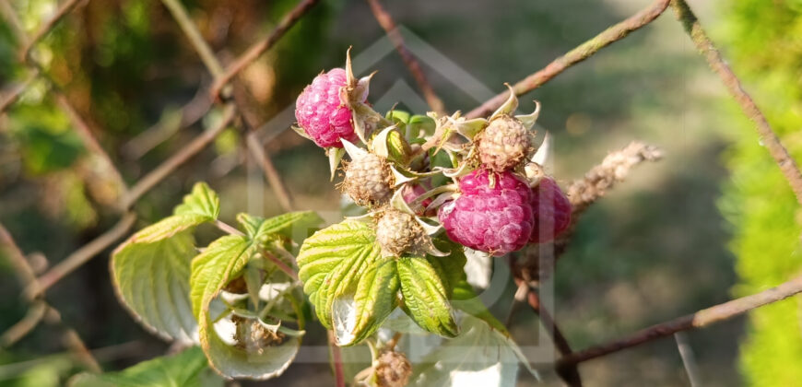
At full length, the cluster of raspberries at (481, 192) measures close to 2.1 inches.
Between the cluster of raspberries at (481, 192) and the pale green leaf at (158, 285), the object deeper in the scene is the pale green leaf.
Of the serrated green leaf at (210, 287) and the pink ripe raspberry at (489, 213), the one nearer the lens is the pink ripe raspberry.
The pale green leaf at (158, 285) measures 1.0 inches across.
